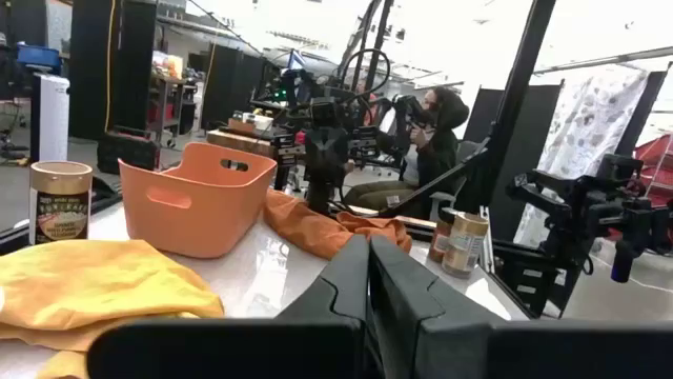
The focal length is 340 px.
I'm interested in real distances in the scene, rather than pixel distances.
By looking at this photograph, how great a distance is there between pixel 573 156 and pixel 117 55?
441.7 centimetres

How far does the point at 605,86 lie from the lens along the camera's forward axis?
244.9 centimetres

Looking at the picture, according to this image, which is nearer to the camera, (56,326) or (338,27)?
(56,326)

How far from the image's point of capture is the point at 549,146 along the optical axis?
9.608 ft

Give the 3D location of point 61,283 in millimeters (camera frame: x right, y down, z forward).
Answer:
(-275, 90, 334)

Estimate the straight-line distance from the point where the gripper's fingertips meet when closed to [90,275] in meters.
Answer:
0.369

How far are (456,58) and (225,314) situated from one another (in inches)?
186.92

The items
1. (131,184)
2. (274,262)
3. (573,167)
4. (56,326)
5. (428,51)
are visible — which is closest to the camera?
(56,326)

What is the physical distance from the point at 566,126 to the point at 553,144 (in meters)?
0.177

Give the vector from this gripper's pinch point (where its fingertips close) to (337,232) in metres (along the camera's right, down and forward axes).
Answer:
(-0.014, 0.054, 0.529)

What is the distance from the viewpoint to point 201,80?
181.93 inches

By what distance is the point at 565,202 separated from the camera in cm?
78.5

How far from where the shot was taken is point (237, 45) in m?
4.548

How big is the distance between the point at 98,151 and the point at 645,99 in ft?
14.862

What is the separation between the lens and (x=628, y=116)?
2213 mm

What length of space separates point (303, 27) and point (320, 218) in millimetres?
4473

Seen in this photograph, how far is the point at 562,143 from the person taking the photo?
9.144 ft

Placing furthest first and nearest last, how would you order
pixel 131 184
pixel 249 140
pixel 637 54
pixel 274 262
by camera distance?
pixel 637 54
pixel 249 140
pixel 274 262
pixel 131 184

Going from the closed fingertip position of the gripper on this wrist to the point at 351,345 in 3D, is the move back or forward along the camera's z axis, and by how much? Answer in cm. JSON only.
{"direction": "back", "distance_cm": 7.4}

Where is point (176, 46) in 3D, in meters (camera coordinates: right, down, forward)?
(-2.169, -1.942, 4.508)

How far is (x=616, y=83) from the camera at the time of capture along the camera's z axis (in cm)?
235.6

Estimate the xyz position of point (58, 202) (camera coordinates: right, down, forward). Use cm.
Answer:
(-33.1, 1.2, 39.7)

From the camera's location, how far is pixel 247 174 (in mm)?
701

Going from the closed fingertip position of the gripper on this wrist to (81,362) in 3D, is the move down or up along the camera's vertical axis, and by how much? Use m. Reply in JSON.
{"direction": "down", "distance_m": 0.122}

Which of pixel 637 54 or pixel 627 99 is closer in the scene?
pixel 627 99

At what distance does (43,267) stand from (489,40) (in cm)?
498.1
